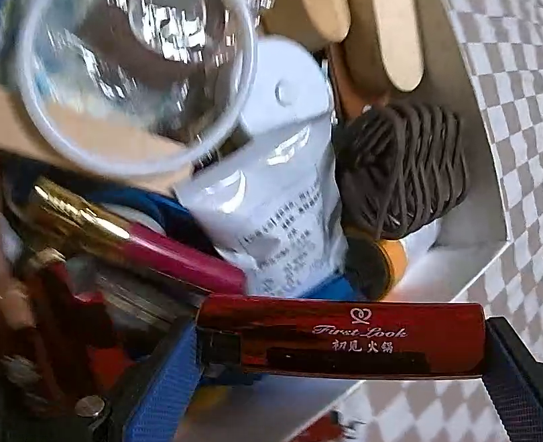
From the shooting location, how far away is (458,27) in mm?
387

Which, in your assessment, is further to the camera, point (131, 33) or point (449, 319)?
point (131, 33)

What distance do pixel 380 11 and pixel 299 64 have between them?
0.06m

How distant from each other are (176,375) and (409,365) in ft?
0.19

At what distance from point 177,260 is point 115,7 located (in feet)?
0.29

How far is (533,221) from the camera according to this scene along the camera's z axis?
44.6 cm

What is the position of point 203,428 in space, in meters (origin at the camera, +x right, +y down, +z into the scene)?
(-0.029, 0.081, 0.147)

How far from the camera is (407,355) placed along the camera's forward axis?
0.315 ft

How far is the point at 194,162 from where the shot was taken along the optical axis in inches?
5.26

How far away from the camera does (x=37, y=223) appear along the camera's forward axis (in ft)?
0.37

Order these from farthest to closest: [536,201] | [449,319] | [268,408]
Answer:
1. [536,201]
2. [268,408]
3. [449,319]

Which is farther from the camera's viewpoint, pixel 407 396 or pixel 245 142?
pixel 407 396

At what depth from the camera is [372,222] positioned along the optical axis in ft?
0.56

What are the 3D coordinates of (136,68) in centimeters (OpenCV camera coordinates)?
(-4.7, -5.0, 12.8)

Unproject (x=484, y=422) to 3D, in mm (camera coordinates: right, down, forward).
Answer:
(229, 230, 380)

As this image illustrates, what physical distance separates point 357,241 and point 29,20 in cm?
16.3

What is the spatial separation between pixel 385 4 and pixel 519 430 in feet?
0.64

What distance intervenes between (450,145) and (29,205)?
7.29 inches

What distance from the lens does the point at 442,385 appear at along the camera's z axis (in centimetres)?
34.2

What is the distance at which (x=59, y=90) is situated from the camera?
0.12 metres

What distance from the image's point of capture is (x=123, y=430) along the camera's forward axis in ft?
0.23

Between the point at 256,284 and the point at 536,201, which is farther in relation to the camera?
the point at 536,201

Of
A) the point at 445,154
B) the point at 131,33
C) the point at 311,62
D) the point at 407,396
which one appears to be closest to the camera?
the point at 131,33
